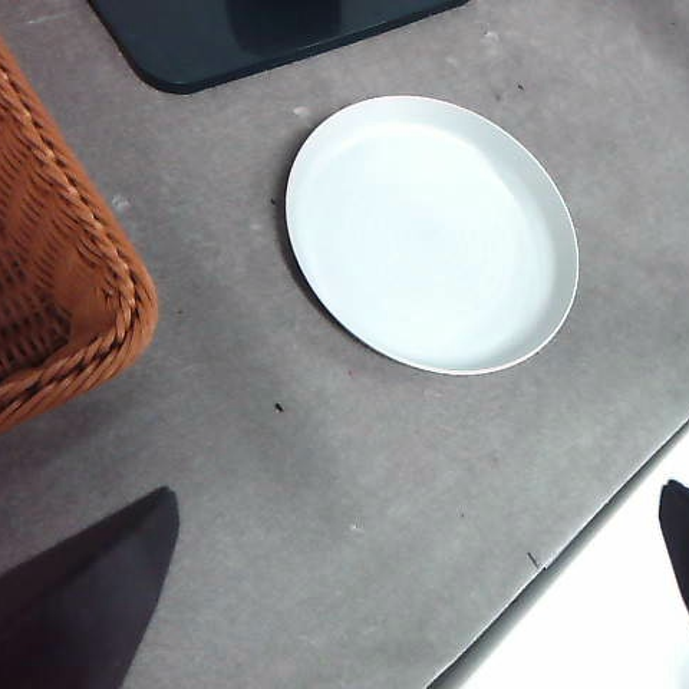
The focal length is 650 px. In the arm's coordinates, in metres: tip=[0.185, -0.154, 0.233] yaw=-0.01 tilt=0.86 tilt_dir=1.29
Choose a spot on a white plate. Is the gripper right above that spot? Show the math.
White plate: at (432, 234)
Spot straight below the gripper: (292, 603)
Gap right in the image ≈ 0.067 m
Gap up in the image ≈ 0.214 m
Image right, in the arm's axes = (cos(yaw), sin(yaw)) = (cos(-0.01), sin(-0.01)) = (1.000, -0.010)
Image up, in the arm's axes = (-sin(yaw), cos(yaw)) = (0.010, 1.000)
Move = gap right * image right + gap up * image up = 0.067 * (1.000, -0.010) + 0.214 * (0.010, 1.000) = (0.069, 0.213) m
Target = tip + move = (0.185, -0.154) + (0.069, 0.213) = (0.254, 0.059) m
Length of the move = sqrt(0.069^2 + 0.213^2) = 0.224 m
Lined up (within 0.02 m)? 0.224 >= 0.02, so no
